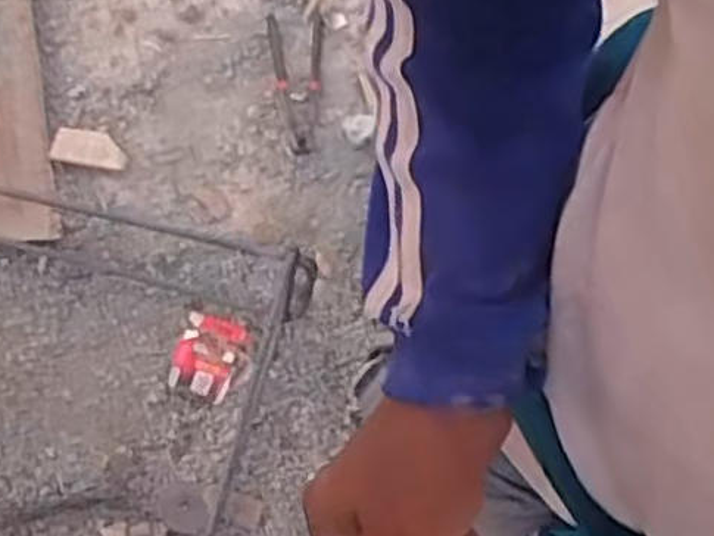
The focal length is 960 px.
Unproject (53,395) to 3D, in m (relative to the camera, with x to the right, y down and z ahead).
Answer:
(-0.410, 0.173, 1.260)

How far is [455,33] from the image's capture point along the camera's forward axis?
0.379 meters

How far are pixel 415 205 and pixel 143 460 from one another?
37.94 inches

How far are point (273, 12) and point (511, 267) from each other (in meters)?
1.165

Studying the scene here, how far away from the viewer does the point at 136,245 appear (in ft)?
4.375

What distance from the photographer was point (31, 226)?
4.241 ft

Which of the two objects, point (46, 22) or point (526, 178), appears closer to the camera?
point (526, 178)

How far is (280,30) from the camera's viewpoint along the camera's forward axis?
4.791ft

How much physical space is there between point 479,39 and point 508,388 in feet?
0.451

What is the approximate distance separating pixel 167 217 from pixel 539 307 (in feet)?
3.384

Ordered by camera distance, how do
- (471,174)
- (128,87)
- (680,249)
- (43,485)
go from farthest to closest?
(128,87) → (43,485) → (471,174) → (680,249)

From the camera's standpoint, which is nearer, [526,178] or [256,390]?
[526,178]

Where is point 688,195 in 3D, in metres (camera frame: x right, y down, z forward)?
(0.085, -0.019, 0.261)

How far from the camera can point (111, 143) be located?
1.370 m

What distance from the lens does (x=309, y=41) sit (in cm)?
146.3

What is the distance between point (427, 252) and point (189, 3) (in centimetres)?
118.7

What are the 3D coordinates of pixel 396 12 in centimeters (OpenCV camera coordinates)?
(1.5, -10.0, 38.1)

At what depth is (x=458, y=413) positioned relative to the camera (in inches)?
15.17

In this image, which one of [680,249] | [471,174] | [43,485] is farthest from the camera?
[43,485]

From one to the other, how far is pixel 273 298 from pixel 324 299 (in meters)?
0.073

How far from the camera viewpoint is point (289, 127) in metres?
1.416

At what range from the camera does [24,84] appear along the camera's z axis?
1355 millimetres

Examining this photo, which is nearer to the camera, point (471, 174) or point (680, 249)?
point (680, 249)
